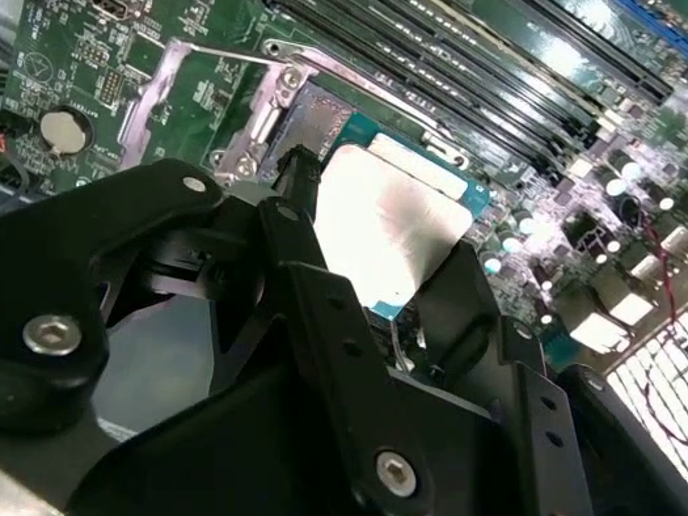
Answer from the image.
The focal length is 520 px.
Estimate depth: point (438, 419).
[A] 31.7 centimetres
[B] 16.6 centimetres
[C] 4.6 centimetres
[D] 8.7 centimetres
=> D
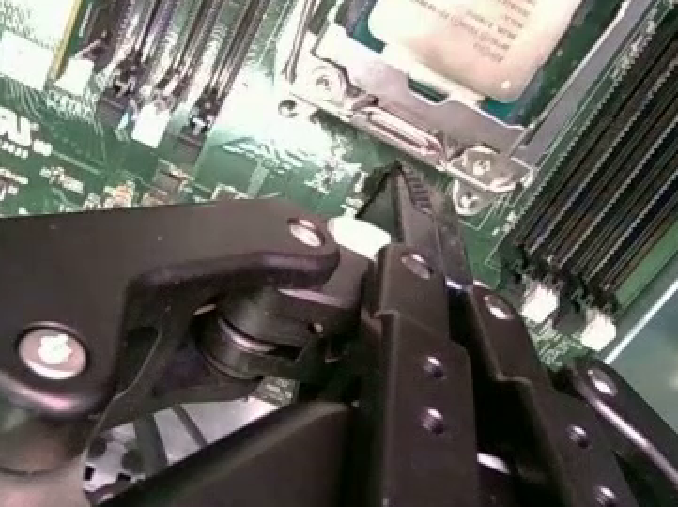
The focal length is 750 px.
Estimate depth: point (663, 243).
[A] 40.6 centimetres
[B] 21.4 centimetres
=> B
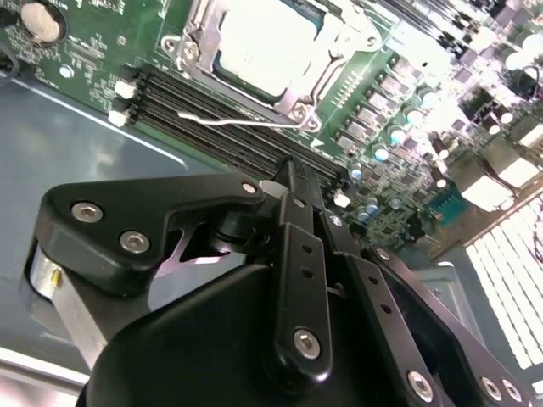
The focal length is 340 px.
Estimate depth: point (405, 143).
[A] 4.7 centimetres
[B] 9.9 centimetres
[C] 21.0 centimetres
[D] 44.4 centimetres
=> C
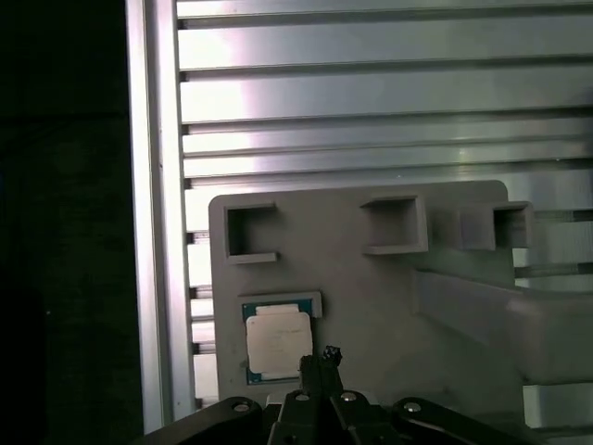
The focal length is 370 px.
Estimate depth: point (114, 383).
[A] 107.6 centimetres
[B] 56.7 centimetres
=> A
